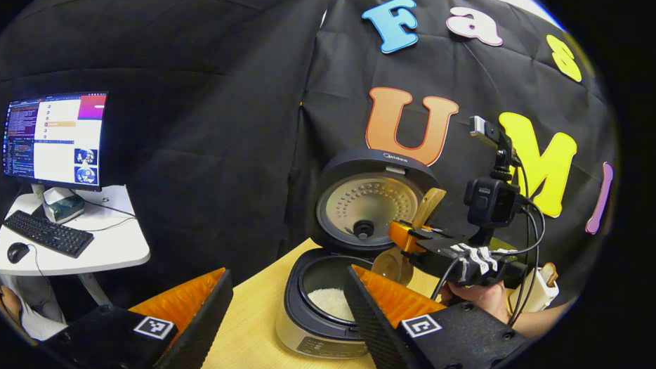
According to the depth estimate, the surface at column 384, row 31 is 678 millimeters from the camera.
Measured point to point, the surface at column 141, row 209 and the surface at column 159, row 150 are 259 millimeters apart.
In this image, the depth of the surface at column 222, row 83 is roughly 633 millimeters.
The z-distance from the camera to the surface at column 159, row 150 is 582 millimeters.
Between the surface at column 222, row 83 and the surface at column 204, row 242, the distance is 704 millimeters.
